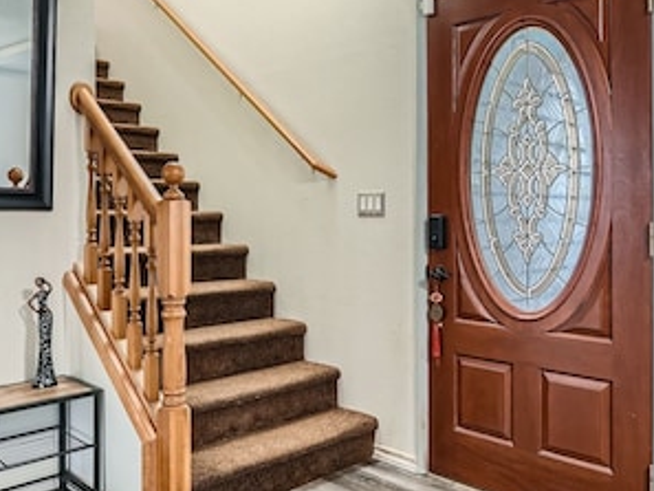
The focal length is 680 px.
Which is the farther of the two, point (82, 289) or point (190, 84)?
point (190, 84)

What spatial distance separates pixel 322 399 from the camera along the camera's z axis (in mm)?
3285

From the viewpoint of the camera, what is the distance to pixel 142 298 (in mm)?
2643

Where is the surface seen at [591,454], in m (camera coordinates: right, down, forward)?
(0.96, 0.75, 2.46)

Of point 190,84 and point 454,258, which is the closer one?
point 454,258

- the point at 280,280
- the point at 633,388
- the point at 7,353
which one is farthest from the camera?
the point at 280,280

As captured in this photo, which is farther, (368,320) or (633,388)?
(368,320)

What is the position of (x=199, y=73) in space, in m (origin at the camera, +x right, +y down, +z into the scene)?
(-0.77, -1.04, 4.06)

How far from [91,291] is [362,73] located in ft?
5.06

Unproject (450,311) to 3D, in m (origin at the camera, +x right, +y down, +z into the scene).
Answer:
(0.52, 0.27, 2.87)

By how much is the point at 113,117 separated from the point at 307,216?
1817 mm

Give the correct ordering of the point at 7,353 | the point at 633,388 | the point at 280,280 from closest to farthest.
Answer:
the point at 633,388 → the point at 7,353 → the point at 280,280

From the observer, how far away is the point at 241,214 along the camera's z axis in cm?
383

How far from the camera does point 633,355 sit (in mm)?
2328

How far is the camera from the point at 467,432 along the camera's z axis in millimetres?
2855

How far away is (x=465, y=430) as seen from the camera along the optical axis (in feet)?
9.40

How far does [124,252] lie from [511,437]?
1712 mm

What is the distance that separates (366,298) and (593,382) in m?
1.10

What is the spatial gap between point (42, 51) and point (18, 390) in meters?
1.35

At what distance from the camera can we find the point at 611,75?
7.61 feet

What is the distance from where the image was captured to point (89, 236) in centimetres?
289

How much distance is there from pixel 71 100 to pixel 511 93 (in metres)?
1.82

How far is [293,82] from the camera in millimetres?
3479
